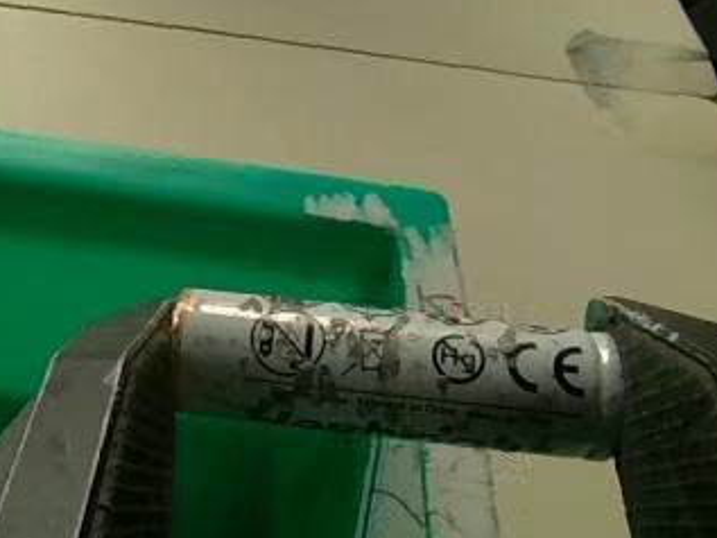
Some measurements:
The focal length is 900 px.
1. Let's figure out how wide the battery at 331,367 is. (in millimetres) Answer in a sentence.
A gripper closing on the battery at 331,367 needs an opening of about 13 mm.
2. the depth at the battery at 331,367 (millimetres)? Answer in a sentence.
The depth of the battery at 331,367 is 94 mm.
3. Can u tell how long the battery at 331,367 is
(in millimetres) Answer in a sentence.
The longest measurement of the battery at 331,367 is around 46 mm.
